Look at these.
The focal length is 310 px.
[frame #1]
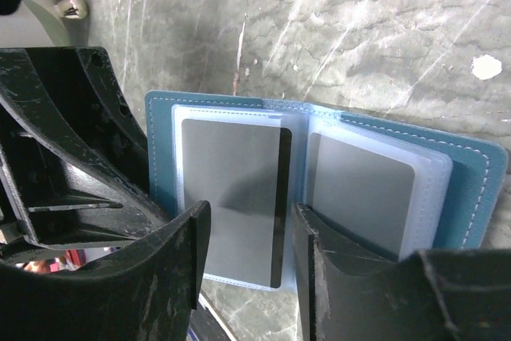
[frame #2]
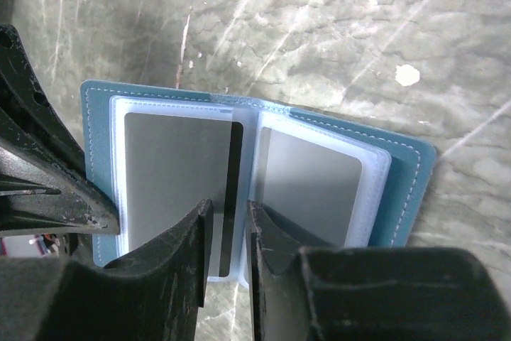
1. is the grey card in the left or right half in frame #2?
Left.
